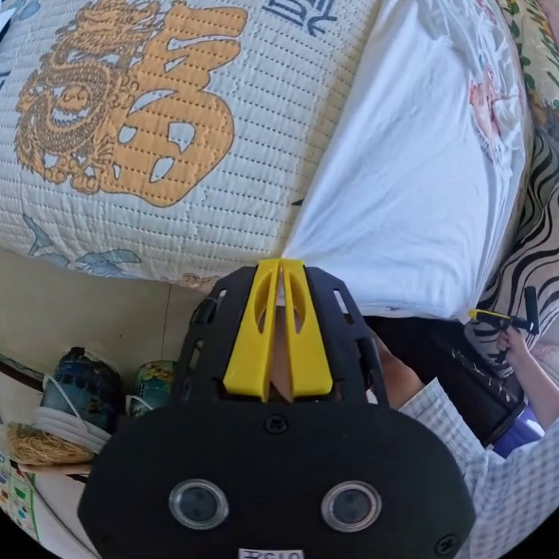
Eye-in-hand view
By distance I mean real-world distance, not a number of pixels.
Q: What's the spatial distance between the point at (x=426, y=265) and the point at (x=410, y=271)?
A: ~4.3 cm
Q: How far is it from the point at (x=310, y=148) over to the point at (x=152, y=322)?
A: roughly 84.8 cm
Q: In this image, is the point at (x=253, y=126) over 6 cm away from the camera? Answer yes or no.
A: Yes
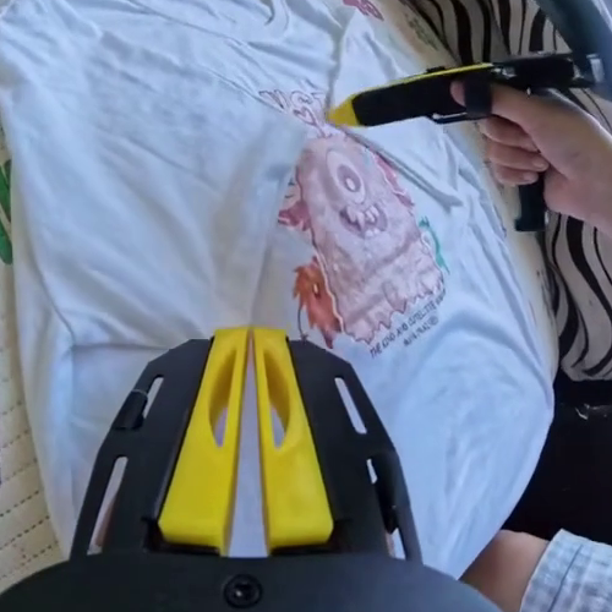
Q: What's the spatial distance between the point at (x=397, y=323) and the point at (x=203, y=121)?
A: ~23.3 cm
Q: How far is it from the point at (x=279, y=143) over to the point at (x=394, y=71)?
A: roughly 30.1 cm
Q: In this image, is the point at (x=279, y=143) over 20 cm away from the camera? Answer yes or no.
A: Yes
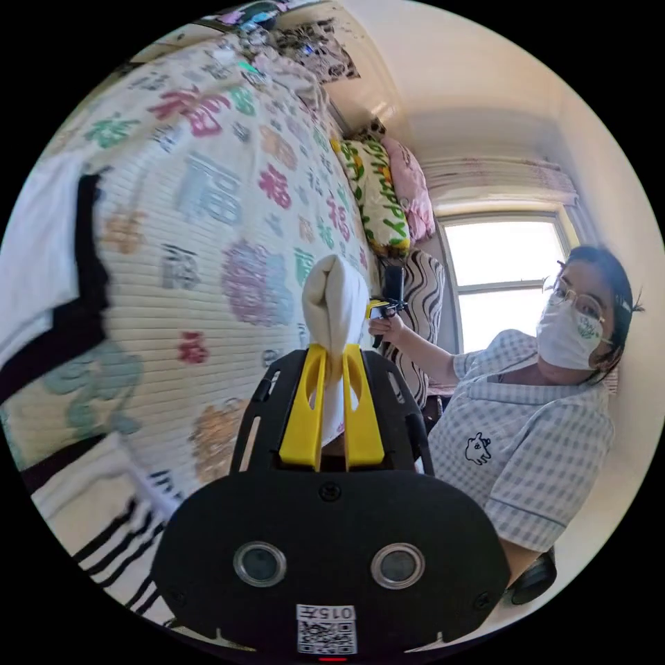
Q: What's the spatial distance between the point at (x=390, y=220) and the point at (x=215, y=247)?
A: ~128.0 cm
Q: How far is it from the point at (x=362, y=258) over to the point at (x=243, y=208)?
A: roughly 86.6 cm
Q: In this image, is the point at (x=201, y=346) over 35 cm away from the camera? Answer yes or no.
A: No
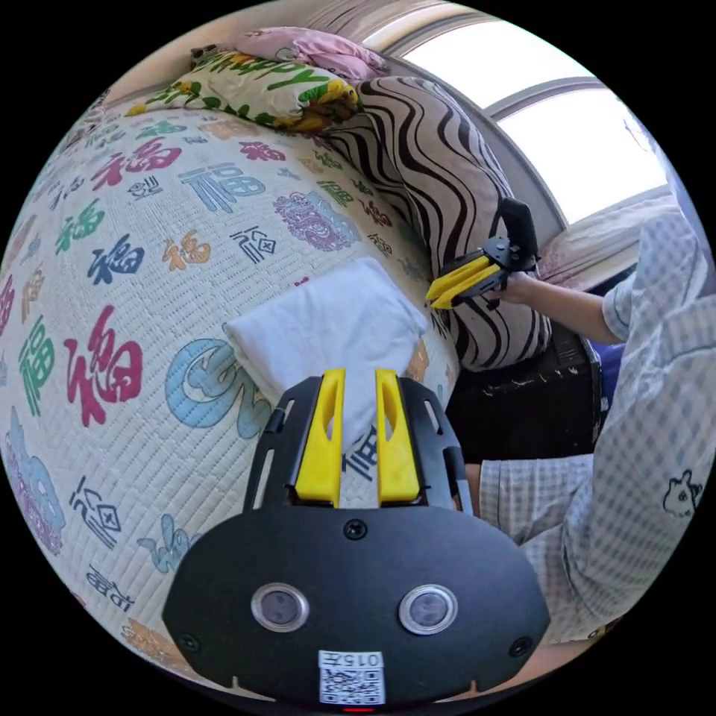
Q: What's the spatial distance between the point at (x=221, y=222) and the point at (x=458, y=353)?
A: ~65.5 cm
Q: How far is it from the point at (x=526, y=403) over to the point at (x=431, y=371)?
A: roughly 37.3 cm
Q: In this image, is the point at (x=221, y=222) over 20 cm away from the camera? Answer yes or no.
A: Yes
